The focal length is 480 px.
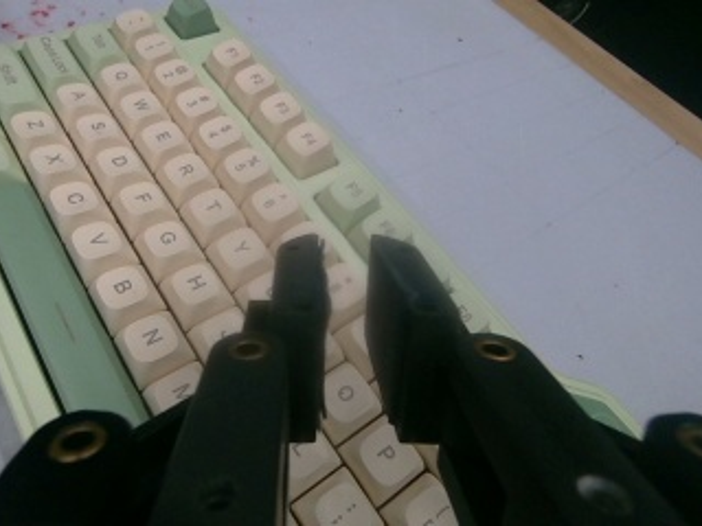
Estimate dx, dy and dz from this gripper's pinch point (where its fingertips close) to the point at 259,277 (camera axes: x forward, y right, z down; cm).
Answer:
(3.5, -2.7, -0.2)

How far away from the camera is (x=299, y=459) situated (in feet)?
0.40

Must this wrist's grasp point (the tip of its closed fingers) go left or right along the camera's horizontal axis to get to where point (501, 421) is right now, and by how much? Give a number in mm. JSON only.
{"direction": "right", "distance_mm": 20}

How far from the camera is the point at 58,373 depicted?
11.8 cm

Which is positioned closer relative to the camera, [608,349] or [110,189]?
[110,189]

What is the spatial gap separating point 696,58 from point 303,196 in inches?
65.99

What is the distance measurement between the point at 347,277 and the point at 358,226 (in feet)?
0.07

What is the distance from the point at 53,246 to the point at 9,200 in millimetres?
23

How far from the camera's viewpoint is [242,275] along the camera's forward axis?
0.15m

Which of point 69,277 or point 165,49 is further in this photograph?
point 165,49

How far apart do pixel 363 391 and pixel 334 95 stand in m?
0.18

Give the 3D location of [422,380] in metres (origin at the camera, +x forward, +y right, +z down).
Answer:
(0.078, 0.011, 0.019)

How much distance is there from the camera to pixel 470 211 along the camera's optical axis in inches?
9.44

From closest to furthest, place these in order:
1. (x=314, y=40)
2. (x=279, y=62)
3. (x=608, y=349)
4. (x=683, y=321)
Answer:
(x=608, y=349) → (x=683, y=321) → (x=279, y=62) → (x=314, y=40)

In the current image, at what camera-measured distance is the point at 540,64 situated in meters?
0.34

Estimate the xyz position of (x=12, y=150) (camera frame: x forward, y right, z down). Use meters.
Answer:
(0.156, -0.119, -0.040)

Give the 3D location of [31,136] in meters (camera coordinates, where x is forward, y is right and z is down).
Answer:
(0.154, -0.110, -0.044)

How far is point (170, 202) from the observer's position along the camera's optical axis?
158 mm

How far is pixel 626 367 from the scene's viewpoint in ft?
0.69

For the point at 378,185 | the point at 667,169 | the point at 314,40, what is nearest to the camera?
the point at 378,185

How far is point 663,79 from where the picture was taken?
4.910ft

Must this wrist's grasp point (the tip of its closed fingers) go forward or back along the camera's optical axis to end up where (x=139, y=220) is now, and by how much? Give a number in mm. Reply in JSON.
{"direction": "forward", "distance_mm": 36}

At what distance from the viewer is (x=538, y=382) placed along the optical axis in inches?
2.64

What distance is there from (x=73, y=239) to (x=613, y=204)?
266mm

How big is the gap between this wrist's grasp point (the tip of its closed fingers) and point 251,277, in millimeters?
47

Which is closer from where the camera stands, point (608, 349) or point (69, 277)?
point (69, 277)

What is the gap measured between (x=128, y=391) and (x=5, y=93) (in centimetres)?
12.5
